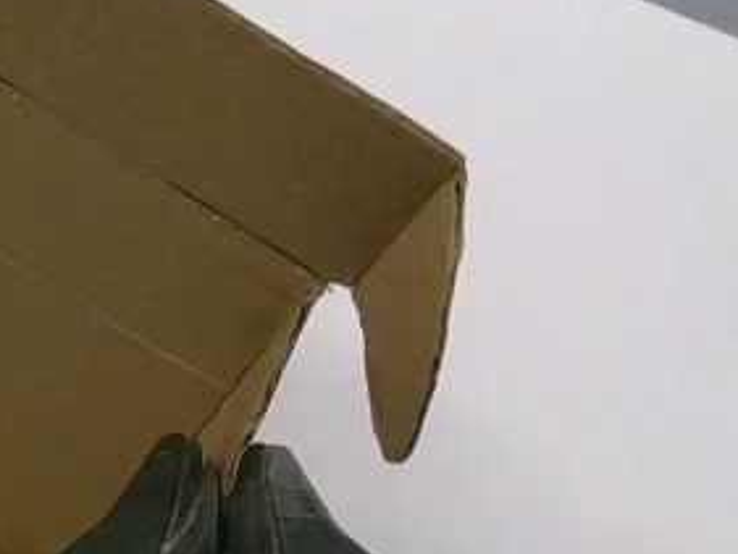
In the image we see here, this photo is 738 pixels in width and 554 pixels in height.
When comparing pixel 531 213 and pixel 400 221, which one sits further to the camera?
pixel 531 213

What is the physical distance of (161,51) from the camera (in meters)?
0.14

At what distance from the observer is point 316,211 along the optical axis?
14.8 centimetres

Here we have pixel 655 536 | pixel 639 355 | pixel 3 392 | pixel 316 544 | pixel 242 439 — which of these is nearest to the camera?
pixel 316 544

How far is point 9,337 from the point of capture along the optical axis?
185 millimetres

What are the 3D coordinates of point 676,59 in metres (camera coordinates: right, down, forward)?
(0.140, -0.100, 0.504)

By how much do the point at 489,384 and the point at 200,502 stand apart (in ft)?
0.87

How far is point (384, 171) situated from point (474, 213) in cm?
26.9

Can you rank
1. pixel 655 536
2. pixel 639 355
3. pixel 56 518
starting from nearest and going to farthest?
pixel 56 518 < pixel 655 536 < pixel 639 355

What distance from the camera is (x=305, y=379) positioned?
0.34 metres

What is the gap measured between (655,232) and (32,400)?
30.8 centimetres

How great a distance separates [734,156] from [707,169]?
2.0 cm

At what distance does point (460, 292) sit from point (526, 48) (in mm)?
138

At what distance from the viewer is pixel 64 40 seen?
137mm

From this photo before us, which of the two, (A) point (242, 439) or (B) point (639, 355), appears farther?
(B) point (639, 355)

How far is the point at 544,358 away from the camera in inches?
15.20

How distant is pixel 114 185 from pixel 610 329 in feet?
0.94

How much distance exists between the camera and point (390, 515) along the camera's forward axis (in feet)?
1.08

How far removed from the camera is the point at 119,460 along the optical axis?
200mm

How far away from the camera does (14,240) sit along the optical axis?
0.17 metres

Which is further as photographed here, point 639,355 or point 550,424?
point 639,355

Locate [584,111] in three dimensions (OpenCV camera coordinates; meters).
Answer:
(0.091, -0.070, 0.462)

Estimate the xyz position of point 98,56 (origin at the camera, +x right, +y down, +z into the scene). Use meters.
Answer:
(-0.037, -0.030, 0.138)
